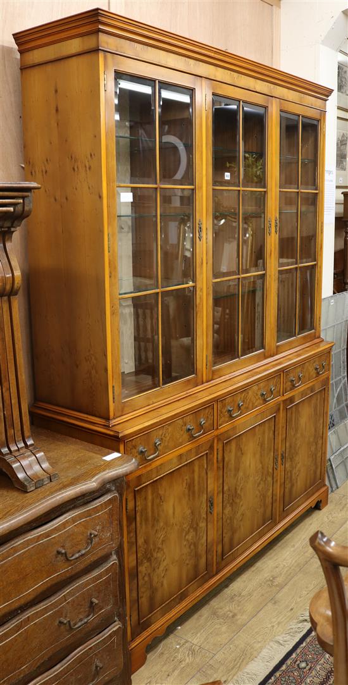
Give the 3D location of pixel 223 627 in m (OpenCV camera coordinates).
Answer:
(0.19, 1.12, 2.45)

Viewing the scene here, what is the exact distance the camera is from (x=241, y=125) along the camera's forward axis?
2.52 meters

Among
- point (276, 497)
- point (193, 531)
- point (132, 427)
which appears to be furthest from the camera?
point (276, 497)

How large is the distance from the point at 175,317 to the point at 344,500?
1.83 meters

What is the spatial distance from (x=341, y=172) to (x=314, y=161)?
109cm

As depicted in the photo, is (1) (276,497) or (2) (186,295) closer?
(2) (186,295)

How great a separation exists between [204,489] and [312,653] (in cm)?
71

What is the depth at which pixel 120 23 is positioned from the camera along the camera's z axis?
6.13 feet

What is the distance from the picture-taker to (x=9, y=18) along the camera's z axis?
206 cm

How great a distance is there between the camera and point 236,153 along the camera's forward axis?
252 centimetres

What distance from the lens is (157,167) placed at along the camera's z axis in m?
2.14

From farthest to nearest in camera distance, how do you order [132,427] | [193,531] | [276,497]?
[276,497] > [193,531] > [132,427]

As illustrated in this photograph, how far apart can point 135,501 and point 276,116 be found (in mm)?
1720

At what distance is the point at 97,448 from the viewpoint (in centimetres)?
197

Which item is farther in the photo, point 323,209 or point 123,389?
point 323,209

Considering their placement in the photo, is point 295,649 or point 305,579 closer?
point 295,649

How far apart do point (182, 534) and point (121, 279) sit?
3.29ft

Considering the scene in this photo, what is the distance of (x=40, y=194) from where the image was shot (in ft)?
6.84

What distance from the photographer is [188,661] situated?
227 centimetres

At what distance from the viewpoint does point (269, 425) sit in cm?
284

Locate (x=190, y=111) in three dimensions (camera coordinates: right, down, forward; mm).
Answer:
(58, -826, 2230)

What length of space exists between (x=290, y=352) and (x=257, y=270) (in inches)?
19.4

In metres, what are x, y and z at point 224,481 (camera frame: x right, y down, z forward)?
(0.21, 0.57, 2.58)
